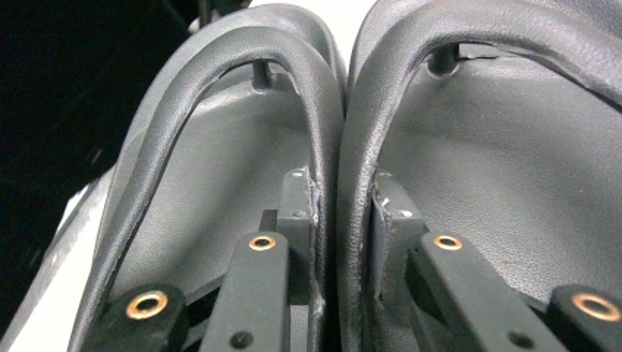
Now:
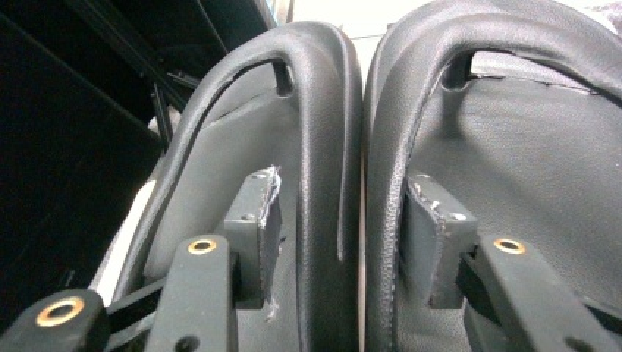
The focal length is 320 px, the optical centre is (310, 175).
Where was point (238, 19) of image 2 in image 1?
out of view
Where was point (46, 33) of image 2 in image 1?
out of view
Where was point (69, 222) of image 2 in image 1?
[102, 103]
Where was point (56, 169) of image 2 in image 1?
[97, 48]
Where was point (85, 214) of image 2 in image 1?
[118, 100]
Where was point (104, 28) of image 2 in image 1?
out of view
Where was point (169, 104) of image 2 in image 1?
[214, 8]
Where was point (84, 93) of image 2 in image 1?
out of view
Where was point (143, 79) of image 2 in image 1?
out of view
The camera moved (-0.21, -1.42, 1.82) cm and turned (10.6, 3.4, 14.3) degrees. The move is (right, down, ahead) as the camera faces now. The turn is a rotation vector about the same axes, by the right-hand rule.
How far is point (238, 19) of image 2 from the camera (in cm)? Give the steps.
Same point in image 1: out of view, so can't triangulate
Estimated depth ≈ 110.9 cm
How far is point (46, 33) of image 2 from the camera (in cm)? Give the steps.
Same point in image 1: out of view, so can't triangulate
Estimated depth ≈ 97.9 cm
